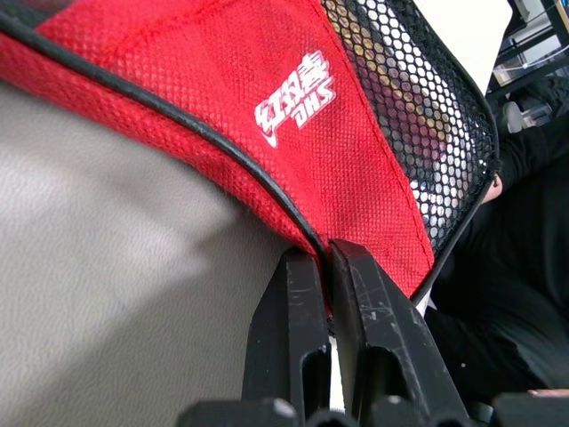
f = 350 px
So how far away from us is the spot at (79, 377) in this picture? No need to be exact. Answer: roughly 7cm
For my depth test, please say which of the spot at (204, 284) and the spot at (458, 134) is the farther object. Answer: the spot at (458, 134)
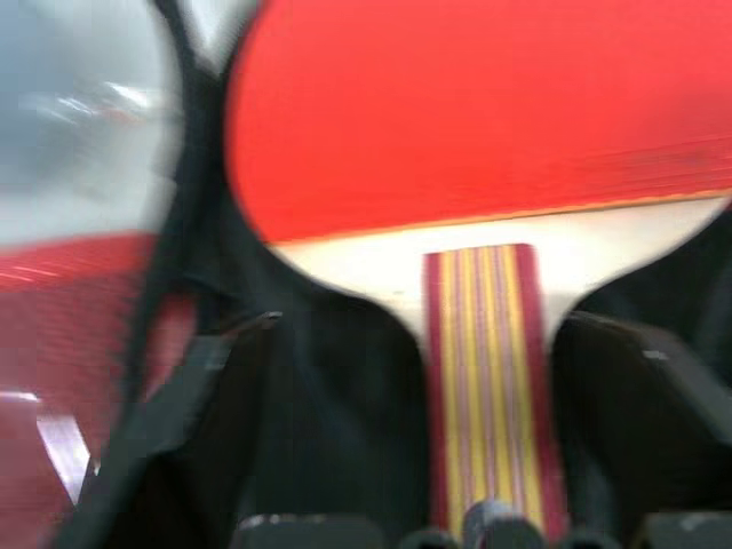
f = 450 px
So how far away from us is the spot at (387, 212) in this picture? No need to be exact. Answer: roughly 12cm
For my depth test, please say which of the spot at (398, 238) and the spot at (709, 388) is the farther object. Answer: the spot at (398, 238)
